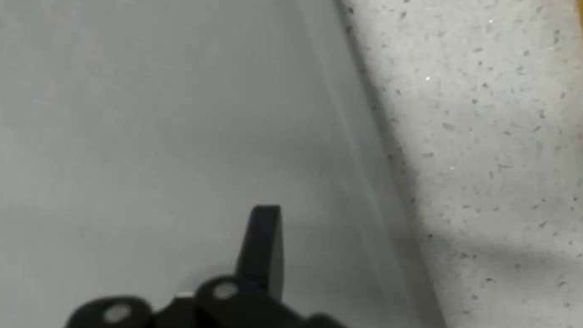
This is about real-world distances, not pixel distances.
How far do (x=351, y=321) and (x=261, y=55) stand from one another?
0.391 feet

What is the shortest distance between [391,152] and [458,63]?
1.65 inches

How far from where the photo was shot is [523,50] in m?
0.217

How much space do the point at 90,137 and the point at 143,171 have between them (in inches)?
0.91

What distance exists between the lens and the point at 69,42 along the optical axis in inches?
8.73

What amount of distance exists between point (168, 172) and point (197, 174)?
0.037ft

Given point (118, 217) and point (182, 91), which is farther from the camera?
point (118, 217)

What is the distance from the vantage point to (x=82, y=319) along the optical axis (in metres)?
0.107

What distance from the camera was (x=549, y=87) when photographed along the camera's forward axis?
0.221 metres

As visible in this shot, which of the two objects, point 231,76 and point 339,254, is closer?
point 231,76

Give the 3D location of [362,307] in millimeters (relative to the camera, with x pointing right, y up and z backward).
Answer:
(30, -61, -258)

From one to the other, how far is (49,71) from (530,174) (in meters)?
0.184

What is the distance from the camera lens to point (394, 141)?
0.233m

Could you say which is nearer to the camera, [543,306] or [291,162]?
[291,162]

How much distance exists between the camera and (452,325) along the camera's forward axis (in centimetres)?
26.2

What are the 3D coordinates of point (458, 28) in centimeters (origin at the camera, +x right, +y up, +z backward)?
(6.0, 4.8, -21.5)

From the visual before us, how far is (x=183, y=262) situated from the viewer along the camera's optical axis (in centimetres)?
25.4

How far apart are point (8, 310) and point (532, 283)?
0.221m

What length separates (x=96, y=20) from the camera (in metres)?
0.218

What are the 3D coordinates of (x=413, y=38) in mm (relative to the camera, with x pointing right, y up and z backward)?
(44, 45, -217)

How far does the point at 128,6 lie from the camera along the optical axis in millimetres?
216
